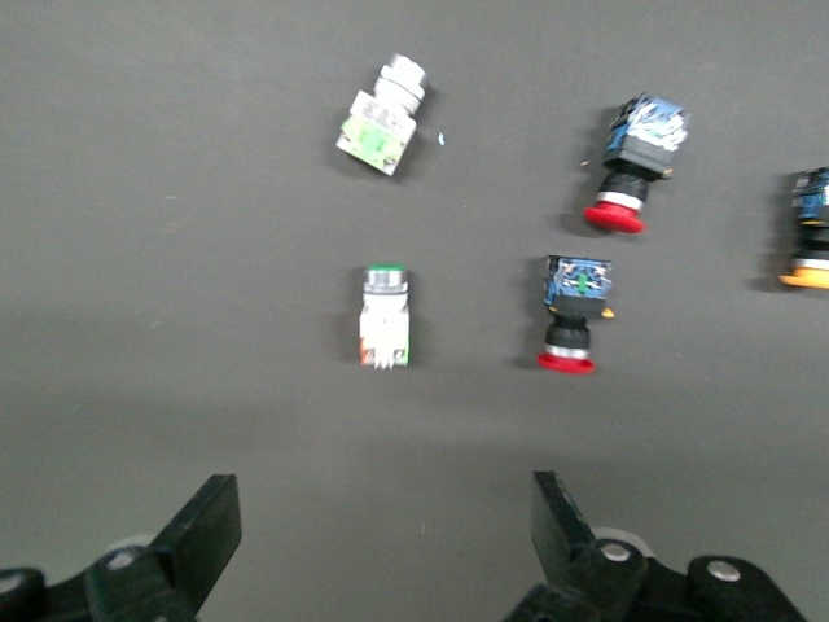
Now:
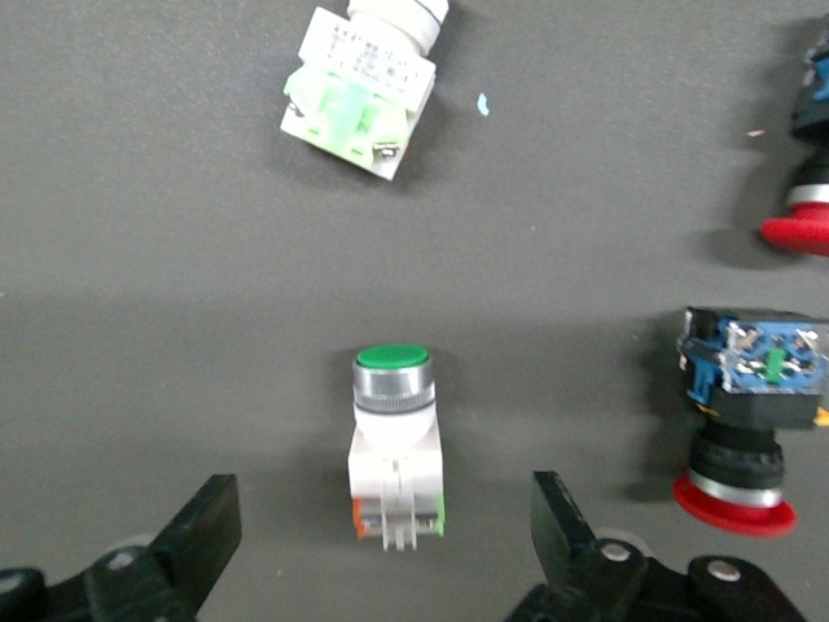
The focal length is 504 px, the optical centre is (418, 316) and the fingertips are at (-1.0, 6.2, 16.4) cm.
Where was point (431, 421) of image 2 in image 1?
[405, 302]
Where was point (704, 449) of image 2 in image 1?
[551, 330]
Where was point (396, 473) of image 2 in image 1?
[385, 325]
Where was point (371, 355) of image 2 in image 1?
[374, 266]
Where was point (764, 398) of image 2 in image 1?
[577, 299]
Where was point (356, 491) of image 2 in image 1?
[363, 334]
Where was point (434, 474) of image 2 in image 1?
[404, 328]
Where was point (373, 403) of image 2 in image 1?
[375, 288]
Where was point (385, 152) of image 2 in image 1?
[389, 161]
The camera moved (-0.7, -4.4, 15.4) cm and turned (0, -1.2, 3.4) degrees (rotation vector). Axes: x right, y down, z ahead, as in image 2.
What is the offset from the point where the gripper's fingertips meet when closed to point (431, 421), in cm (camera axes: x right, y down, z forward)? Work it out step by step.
In image 1: (405, 302)
Lens distortion: small
With the camera's turn undone = (405, 302) rotated by (0, 1.2, -3.4) degrees = (415, 302)
Parallax in y = 302 − 421 = -119 px
Pixels from centre = 302 − 316 = -14 px
Depth = (focal length × move down − pixels from centre × move ahead) / parallax = (504 × (-4.4) − (-14) × 15.4) / (-119) = (-2217.6 − (-215.6)) / (-119) = -2002 / (-119) = 16.8 cm
Right of the camera = (x − centre x) × depth / focal length = (431 − 418) × 16.8 / 504 = 0.4 cm
Down from the camera = (y − centre y) × depth / focal length = (421 − 316) × 16.8 / 504 = 3.5 cm
Offset = (right, down, depth) − fingertips = (0.4, 3.5, 16.8) − (-1.0, 6.2, 16.4) = (1.4, -2.7, 0.4) cm
Between the fingers? no
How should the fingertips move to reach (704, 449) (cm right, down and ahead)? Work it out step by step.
In image 1: (551, 330)
Lens distortion: small
With the camera's turn undone = (551, 330) rotated by (0, 1.2, -3.4) degrees = (563, 322)
Parallax in x = 563 − 704 = -141 px
Pixels from centre = 563 − 418 = 145 px
Depth = (focal length × move right − pixels from centre × move ahead) / parallax = (504 × (-0.7) − 145 × 15.4) / (-141) = (-352.8 − 2233) / (-141) = -2585.8 / (-141) = 18.3 cm
Right of the camera = (x − centre x) × depth / focal length = (704 − 418) × 18.3 / 504 = 10.4 cm
Down from the camera = (y − centre y) × depth / focal length = (449 − 316) × 18.3 / 504 = 4.8 cm
Offset = (right, down, depth) − fingertips = (10.4, 4.8, 18.3) − (-1.0, 6.2, 16.4) = (11.4, -1.4, 1.9) cm
Between the fingers? no
